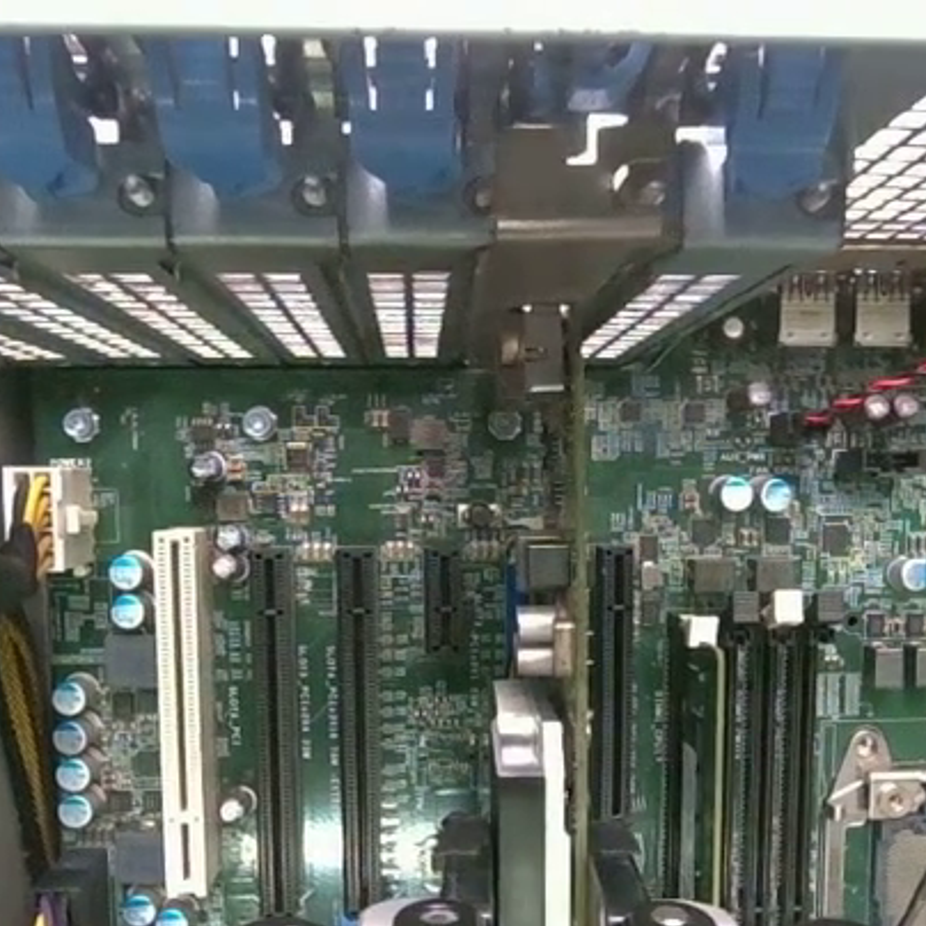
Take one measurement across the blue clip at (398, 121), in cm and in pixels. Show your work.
Actual size ≈ 1.2 cm
Edge pixels: (350, 122), (458, 120)
Size in pixels = √((458 - 350)² + (122 - 120)²) = 108 px
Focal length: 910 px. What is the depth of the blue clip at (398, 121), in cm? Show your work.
Distance = focal length × actual size / size in pixels = 910 × 1.2 / 108 = 10.1 cm
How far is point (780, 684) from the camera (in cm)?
22.6
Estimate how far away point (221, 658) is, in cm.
21.9
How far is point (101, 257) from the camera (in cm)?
11.3
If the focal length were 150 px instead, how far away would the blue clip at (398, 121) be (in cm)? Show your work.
Distance = focal length × actual size / size in pixels = 150 × 1.2 / 108 = 1.7 cm
